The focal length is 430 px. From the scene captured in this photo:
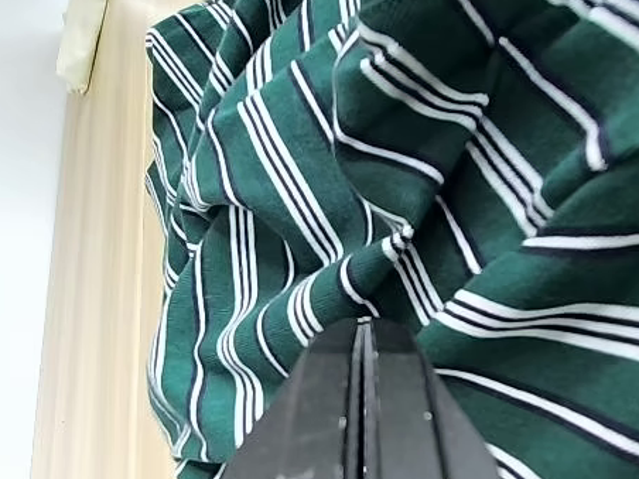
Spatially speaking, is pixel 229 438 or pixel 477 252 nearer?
pixel 477 252

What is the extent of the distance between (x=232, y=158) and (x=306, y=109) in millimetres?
29

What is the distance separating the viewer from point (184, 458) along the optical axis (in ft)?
0.489

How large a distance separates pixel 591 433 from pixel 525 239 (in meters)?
0.040

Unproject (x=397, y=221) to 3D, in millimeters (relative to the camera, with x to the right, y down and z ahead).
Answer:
(19, -4, 105)

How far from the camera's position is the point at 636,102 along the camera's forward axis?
0.070m

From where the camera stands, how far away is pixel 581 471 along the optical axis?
0.241 feet

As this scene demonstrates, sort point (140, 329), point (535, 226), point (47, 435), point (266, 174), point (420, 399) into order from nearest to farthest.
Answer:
point (420, 399)
point (535, 226)
point (266, 174)
point (140, 329)
point (47, 435)

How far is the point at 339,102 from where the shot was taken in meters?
0.100

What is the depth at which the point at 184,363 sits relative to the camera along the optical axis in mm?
160

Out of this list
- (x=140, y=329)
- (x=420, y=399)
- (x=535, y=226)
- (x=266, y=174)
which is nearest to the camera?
(x=420, y=399)

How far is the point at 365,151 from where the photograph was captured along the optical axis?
103 mm

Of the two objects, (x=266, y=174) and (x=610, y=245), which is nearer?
(x=610, y=245)

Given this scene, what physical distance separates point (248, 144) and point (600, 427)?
4.57 inches

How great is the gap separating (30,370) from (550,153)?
70.7 centimetres

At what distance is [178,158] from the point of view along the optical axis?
22.9 cm

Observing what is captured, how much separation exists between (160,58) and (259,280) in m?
0.144

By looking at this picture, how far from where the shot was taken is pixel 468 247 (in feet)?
0.332

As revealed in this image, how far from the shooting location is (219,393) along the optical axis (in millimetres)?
145

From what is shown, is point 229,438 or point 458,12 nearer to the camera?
point 458,12

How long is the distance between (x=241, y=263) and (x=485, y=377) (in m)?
0.091

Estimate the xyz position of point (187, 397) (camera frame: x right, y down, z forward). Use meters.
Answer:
(-0.047, 0.057, 0.152)

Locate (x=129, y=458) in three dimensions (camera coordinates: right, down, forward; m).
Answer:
(-0.126, 0.146, 0.283)
